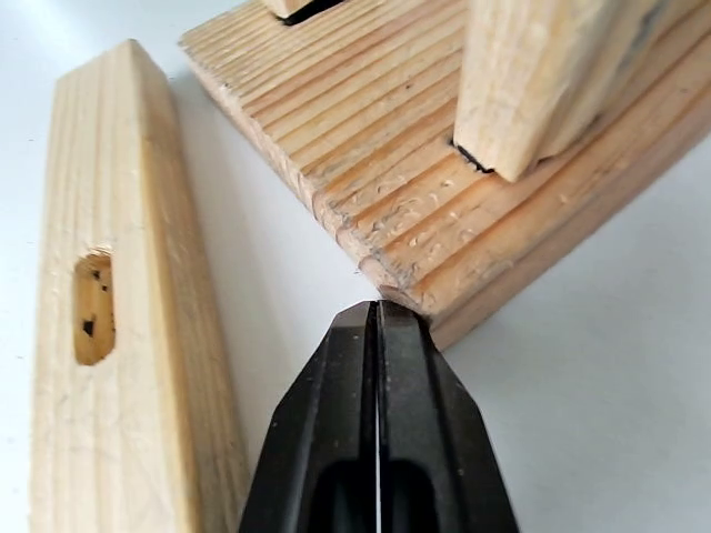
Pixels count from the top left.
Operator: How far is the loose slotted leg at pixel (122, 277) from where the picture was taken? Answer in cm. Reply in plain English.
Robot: In this image, the depth of the loose slotted leg at pixel (122, 277) is roughly 9.9 centimetres.
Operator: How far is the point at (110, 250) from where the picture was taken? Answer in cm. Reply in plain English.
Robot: In this image, the depth of the point at (110, 250) is roughly 10.5 centimetres.
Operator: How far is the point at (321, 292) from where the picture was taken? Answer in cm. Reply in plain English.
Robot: In this image, the depth of the point at (321, 292) is roughly 11.5 centimetres.
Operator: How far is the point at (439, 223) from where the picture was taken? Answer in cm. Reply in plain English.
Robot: In this image, the depth of the point at (439, 223) is roughly 9.0 centimetres.
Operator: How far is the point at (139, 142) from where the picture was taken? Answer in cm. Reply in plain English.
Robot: In this image, the depth of the point at (139, 142) is roughly 12.8 centimetres.
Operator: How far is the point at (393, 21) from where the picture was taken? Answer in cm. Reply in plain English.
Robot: In this image, the depth of the point at (393, 21) is roughly 13.8 centimetres.
